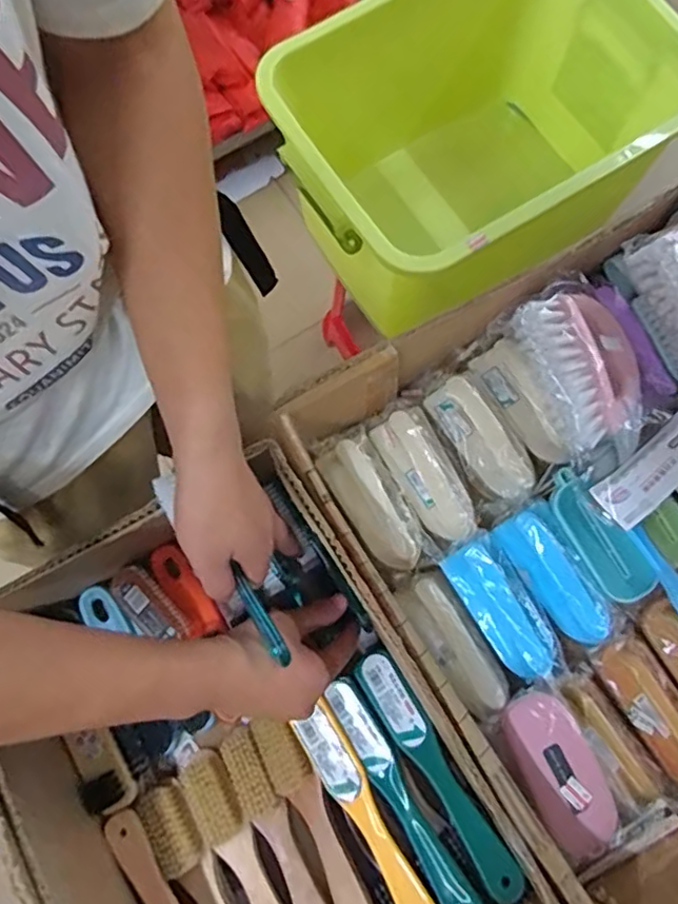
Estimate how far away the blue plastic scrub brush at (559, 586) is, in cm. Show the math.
Opposite edges: (507, 519), (604, 642)
Actual size across the line of sight: about 14.4 cm
Size in pixels = sqrt((604 - 507)^2 + (642 - 519)^2) = 157 px
Focal length: about 610 px
Distance = focal length * actual size / size in pixels = 610 * 14.4 / 157 = 55.9 cm
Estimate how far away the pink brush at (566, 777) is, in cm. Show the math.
Opposite edges: (521, 694), (602, 854)
Actual size across the line of sight: about 14.6 cm
Size in pixels = sqrt((602 - 521)^2 + (854 - 694)^2) = 179 px
Distance = focal length * actual size / size in pixels = 610 * 14.6 / 179 = 49.8 cm
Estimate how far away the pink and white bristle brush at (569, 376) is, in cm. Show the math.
Opposite edges: (550, 296), (623, 457)
Actual size across the line of sight: about 16.1 cm
Size in pixels = sqrt((623 - 550)^2 + (457 - 296)^2) = 177 px
Distance = focal length * actual size / size in pixels = 610 * 16.1 / 177 = 55.5 cm
